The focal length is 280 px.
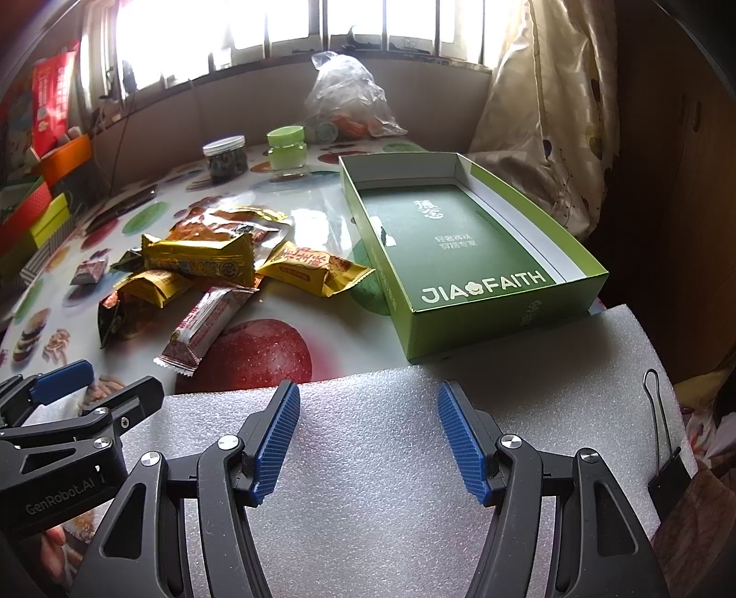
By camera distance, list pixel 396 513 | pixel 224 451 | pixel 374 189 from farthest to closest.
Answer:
pixel 374 189 → pixel 396 513 → pixel 224 451

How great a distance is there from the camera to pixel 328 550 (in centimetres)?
7.7

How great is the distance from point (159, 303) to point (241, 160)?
1.058ft

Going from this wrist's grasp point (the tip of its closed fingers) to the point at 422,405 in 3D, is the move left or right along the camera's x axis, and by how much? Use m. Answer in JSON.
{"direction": "right", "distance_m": 0.023}

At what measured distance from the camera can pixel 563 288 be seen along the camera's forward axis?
129 mm

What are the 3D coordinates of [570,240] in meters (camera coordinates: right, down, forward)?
(0.151, -0.054, 0.166)

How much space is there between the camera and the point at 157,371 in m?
0.136

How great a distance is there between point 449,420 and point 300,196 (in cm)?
27.5

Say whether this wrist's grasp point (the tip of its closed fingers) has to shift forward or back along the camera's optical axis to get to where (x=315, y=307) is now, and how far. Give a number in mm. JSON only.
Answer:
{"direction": "forward", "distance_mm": 41}

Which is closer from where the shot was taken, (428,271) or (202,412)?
(202,412)

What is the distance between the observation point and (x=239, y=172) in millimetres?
374

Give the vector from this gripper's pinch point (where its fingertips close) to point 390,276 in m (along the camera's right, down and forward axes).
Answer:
(0.011, -0.055, 0.015)

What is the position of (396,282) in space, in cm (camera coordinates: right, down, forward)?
(1.4, -1.5, 13.4)

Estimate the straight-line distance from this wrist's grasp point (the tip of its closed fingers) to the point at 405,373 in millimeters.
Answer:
19

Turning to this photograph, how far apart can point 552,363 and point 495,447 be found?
0.087m

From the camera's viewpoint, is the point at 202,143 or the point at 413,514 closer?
the point at 413,514

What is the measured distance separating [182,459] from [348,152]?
477mm

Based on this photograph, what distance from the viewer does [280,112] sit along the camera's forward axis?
1.694 feet

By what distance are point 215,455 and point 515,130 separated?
813 millimetres

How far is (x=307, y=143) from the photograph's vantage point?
1.618 ft

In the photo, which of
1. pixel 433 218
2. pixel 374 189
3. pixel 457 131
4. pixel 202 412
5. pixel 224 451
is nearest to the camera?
pixel 224 451

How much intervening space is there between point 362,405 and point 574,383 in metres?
0.114

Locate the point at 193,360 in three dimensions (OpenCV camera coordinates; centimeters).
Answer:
(-9.2, 2.5, 12.8)

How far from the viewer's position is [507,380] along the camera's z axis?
0.126m

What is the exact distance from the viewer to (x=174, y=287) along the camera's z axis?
16.4 cm

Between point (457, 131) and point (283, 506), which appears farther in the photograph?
point (457, 131)

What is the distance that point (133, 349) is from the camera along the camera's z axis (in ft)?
0.476
